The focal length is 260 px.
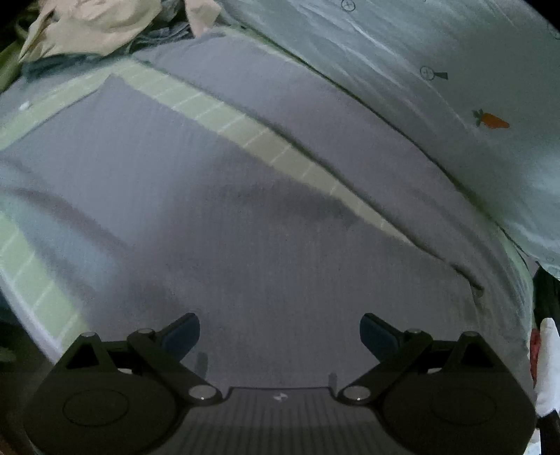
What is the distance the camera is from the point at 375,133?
42.2cm

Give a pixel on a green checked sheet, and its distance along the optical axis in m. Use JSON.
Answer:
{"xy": [244, 129], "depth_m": 0.301}

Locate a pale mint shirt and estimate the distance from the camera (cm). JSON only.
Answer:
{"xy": [402, 63], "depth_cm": 34.4}

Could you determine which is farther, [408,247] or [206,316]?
[408,247]

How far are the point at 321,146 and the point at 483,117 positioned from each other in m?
0.337

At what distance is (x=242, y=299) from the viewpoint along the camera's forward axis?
21.2 centimetres

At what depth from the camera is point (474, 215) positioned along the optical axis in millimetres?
479

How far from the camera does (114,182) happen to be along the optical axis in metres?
0.210

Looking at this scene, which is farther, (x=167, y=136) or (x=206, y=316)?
(x=167, y=136)

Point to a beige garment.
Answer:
(91, 27)

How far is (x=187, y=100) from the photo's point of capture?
0.293 m

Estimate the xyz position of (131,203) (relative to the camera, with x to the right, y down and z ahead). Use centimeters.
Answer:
(-14.0, -4.4, 20.9)

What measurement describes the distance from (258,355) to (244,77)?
1.357 ft

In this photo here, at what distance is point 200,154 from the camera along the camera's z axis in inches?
10.20

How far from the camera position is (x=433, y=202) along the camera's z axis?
41.1 cm

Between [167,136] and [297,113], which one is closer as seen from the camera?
[167,136]

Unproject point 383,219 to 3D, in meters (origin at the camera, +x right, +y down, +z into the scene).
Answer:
(0.132, -0.041, 0.321)

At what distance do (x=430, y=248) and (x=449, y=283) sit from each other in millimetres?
62

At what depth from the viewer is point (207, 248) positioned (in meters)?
0.219

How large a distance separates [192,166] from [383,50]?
15.95 inches
